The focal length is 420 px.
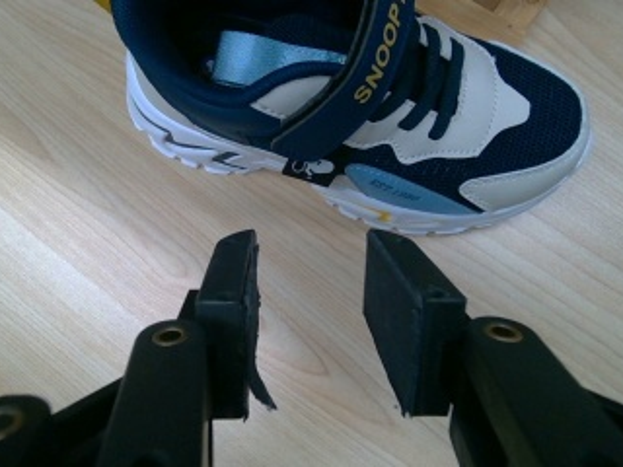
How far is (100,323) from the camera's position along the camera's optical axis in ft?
0.721

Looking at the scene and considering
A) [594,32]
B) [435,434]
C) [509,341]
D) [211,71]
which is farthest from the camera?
[594,32]

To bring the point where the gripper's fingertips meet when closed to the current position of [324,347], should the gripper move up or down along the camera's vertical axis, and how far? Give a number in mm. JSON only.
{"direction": "down", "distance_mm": 52}

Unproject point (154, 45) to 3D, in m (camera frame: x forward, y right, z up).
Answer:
(0.148, -0.057, 0.068)

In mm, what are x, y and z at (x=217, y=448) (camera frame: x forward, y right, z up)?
(212, -48, -110)

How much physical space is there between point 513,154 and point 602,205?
0.083m

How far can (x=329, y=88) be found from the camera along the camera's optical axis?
0.144m

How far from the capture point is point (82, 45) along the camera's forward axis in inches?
9.41

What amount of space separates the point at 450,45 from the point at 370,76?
54 millimetres

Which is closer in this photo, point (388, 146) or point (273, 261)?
point (388, 146)

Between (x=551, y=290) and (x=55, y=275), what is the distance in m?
0.264

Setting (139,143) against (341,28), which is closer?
(341,28)

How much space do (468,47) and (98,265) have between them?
0.210 metres

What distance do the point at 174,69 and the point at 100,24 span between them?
0.132m

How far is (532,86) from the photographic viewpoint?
0.615 ft

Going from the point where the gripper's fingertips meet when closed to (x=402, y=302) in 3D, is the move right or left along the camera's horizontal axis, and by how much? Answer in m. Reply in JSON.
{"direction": "right", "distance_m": 0.017}

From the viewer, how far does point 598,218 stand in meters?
0.231

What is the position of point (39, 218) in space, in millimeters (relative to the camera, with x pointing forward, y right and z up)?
(226, -153, 8)

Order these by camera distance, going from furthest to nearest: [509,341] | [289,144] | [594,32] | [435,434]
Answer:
[594,32] > [435,434] > [289,144] > [509,341]

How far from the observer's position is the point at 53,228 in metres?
0.225

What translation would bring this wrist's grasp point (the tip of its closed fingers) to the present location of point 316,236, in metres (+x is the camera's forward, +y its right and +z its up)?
(0.115, 0.002, 0.005)

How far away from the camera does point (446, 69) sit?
0.176m

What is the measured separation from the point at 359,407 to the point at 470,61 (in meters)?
0.170

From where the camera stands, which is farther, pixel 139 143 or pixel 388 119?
pixel 139 143

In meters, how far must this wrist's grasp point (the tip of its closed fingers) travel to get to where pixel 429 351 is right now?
0.045

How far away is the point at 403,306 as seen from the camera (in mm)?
79

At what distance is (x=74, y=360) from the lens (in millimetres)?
217
